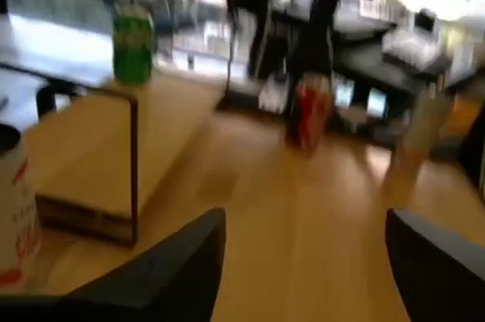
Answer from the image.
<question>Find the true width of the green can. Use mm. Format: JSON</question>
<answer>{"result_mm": 65}</answer>
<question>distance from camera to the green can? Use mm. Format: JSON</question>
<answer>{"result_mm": 594}</answer>
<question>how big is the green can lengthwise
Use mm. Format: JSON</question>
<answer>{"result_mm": 130}</answer>
